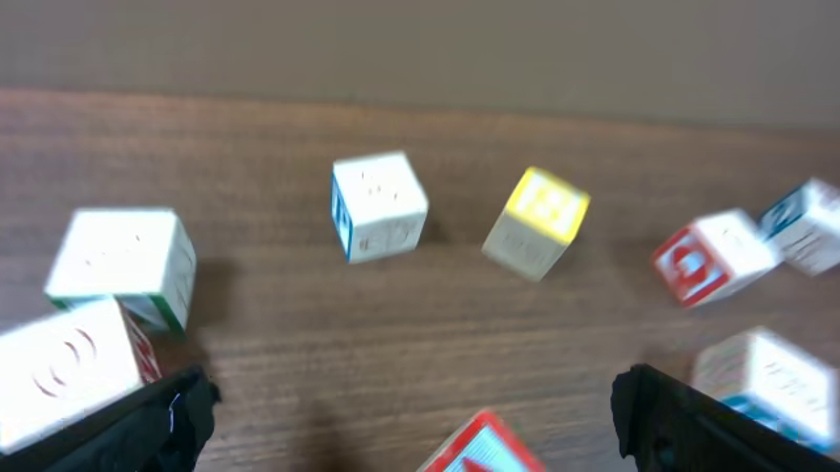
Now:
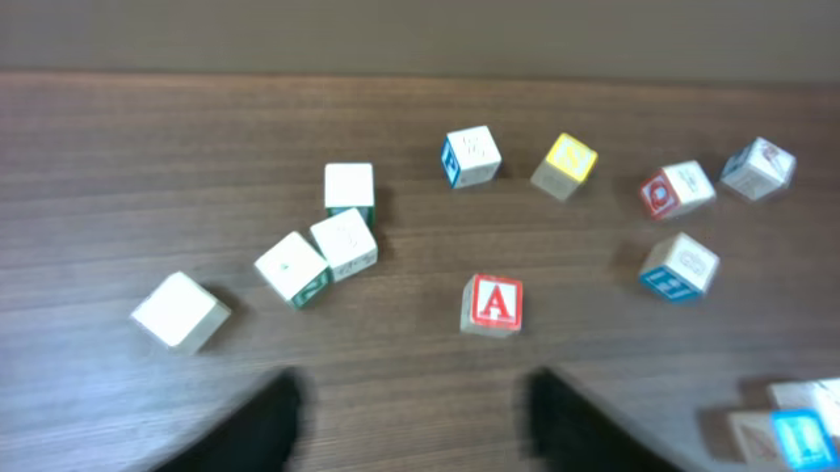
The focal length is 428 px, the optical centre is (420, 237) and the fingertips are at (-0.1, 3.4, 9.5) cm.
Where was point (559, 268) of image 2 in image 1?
[545, 402]
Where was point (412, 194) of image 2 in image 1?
[274, 272]
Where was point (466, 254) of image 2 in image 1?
[368, 385]
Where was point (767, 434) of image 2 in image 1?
out of view
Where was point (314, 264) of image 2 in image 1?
out of view
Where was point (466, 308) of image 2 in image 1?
out of view
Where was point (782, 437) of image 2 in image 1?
out of view
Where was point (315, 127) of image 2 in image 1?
[117, 164]
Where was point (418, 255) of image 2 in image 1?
[269, 390]
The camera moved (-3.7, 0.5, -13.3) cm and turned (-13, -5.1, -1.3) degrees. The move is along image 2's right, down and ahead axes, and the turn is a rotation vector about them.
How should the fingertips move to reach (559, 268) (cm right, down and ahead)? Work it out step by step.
Same point in image 1: (545, 402)
Lens distortion: small
Corrected for the turn = (545, 402) rotated by (13, 5.1, 1.3) degrees = (576, 304)
Disparity in y = 304 - 268 = 36 px
Pixels from centre = 304 - 237 = 67 px
Depth = (focal length × move down - pixels from centre × move ahead) / disparity = (428 × 0.5 - 67 × (-13.3)) / 36 = (214 - (-891.1)) / 36 = 1105.1 / 36 = 30.7 cm
Right of the camera = (x - centre x) × depth / focal length = (559 - 420) × 30.7 / 428 = 10.0 cm
Down from the camera = (y - centre y) × depth / focal length = (268 - 237) × 30.7 / 428 = 2.2 cm
From the fingertips = (right, down, depth) - fingertips = (10.0, 2.2, 30.7) - (-0.1, 3.4, 9.5) = (10.1, -1.2, 21.2) cm
Would closing now pinch that exact spot? no
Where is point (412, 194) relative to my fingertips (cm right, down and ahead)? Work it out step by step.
Same point in image 1: (274, 272)
Lens distortion: small
Corrected for the turn = (274, 272) rotated by (13, 5.1, 1.3) degrees = (315, 172)
Disparity in x = 315 - 412 = -97 px
Pixels from centre = 315 - 420 = -105 px
Depth = (focal length × move right - pixels from centre × move ahead) / disparity = (428 × (-3.7) - (-105) × (-13.3)) / (-97) = (-1583.6 - 1396.5) / (-97) = -2980.1 / (-97) = 30.7 cm
Right of the camera = (x - centre x) × depth / focal length = (412 - 420) × 30.7 / 428 = -0.6 cm
Down from the camera = (y - centre y) × depth / focal length = (194 - 237) × 30.7 / 428 = -3.1 cm
From the fingertips = (right, down, depth) - fingertips = (-0.6, -3.1, 30.7) - (-0.1, 3.4, 9.5) = (-0.5, -6.5, 21.2) cm
Would closing now pinch that exact spot? no
